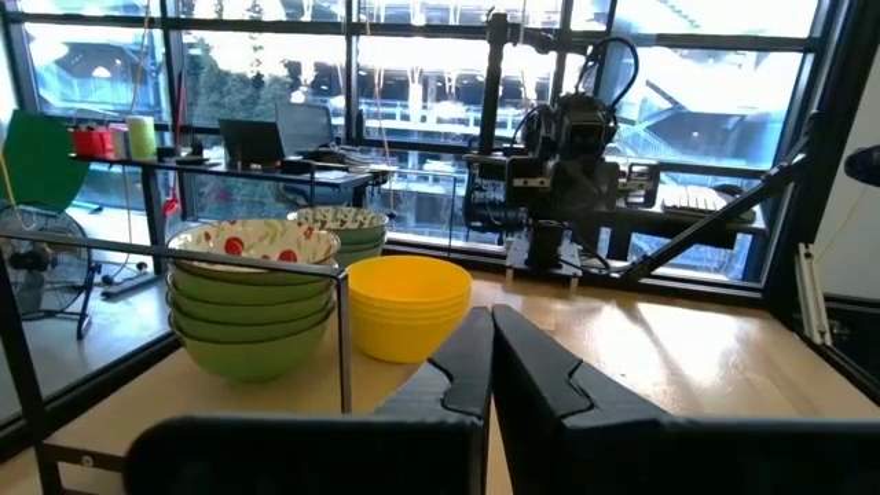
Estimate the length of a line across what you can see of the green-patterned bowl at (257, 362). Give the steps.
Physical span ≈ 9.0 cm
Edge pixels: (187, 350), (317, 346)
Span in the image = √((317 − 187)² + (350 − 346)²) = 130 px
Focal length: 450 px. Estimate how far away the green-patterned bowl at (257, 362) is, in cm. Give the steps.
Distance = focal length × physical span / span in the image = 450 × 9.0 / 130 = 31.2 cm
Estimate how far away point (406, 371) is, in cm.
38.6
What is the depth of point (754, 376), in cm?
49.1
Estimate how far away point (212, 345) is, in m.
0.304
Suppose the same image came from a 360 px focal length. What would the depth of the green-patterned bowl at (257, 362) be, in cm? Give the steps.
Distance = focal length × physical span / span in the image = 360 × 9.0 / 130 = 24.9 cm
